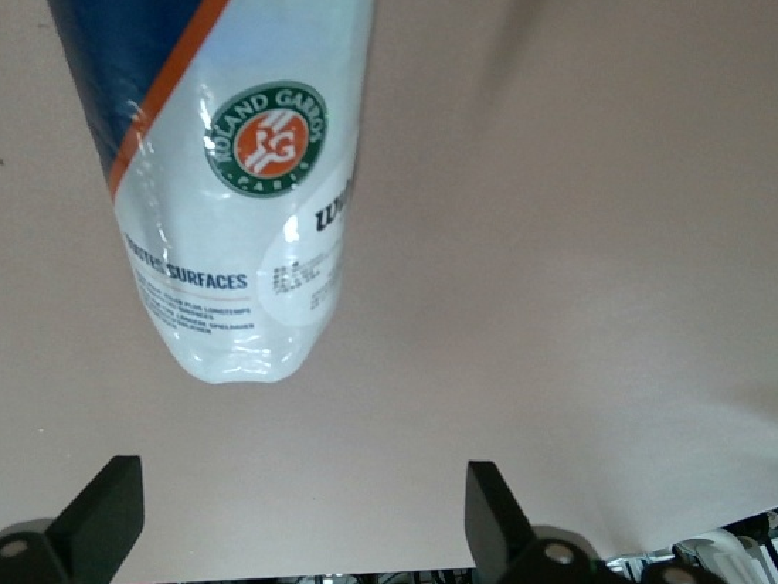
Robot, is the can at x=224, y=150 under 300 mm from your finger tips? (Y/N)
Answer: Y
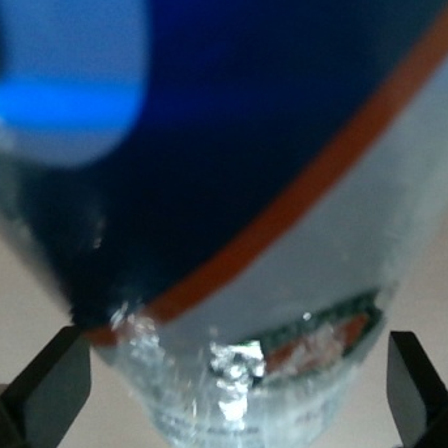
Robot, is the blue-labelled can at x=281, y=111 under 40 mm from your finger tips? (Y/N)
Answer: N
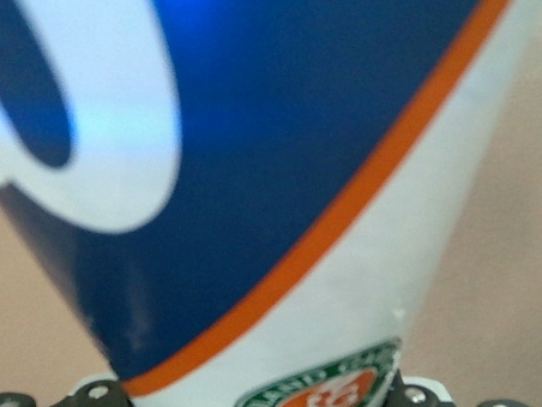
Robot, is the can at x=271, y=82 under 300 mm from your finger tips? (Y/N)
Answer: Y
